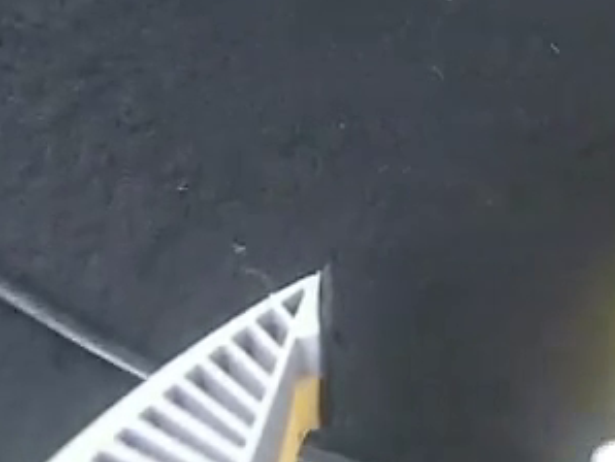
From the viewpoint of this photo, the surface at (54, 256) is 19.2 cm away.
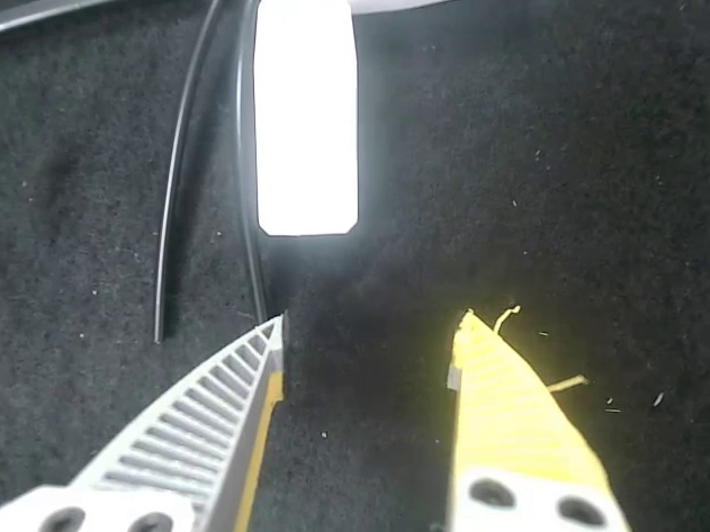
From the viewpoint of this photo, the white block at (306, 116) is 10.5 cm away.
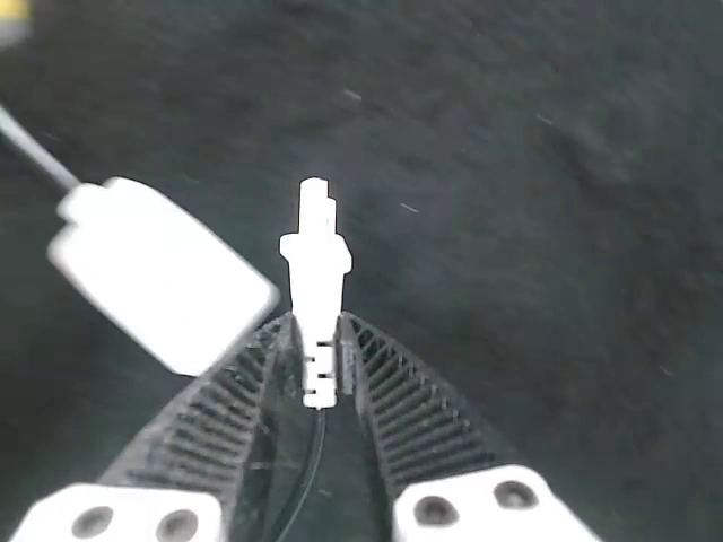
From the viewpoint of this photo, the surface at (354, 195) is 15.2 cm away.
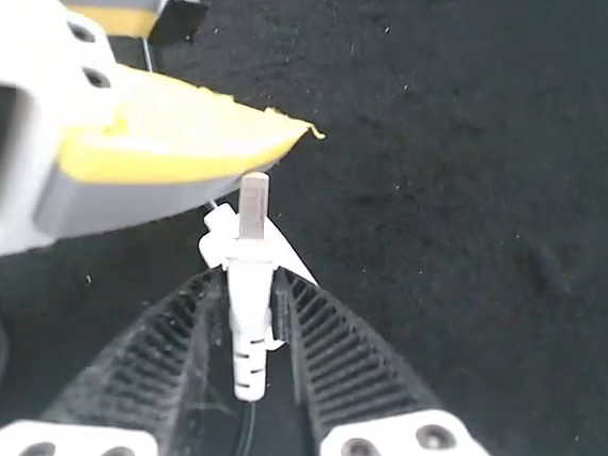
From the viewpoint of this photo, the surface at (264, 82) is 20.8 cm away.
